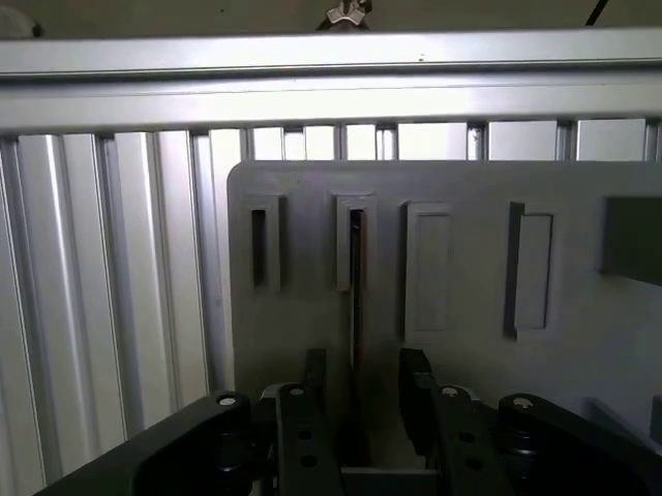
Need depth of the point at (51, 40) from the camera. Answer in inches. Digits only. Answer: 6.5
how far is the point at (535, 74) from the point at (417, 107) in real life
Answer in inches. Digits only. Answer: 2.1
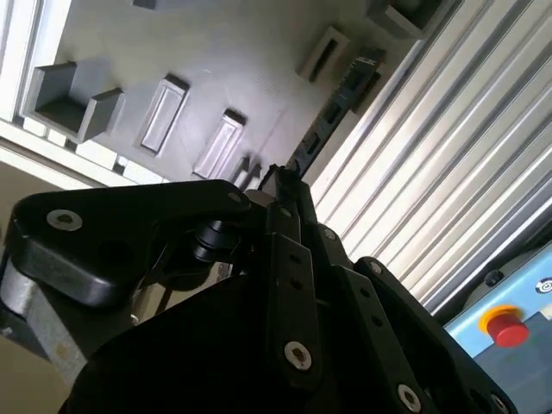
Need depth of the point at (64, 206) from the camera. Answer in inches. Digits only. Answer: 2.9
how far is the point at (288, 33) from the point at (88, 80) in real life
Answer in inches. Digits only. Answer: 5.7
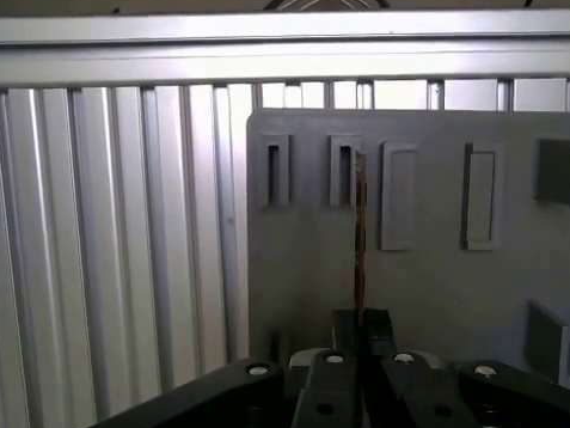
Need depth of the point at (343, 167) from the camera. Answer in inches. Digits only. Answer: 9.3
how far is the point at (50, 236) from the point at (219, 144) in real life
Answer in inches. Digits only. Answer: 4.3
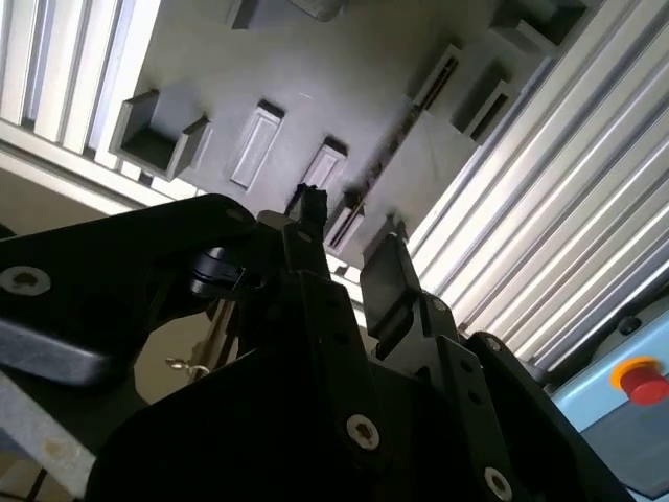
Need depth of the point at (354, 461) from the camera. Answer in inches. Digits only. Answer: 2.2
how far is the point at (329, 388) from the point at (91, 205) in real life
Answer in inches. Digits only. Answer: 11.8
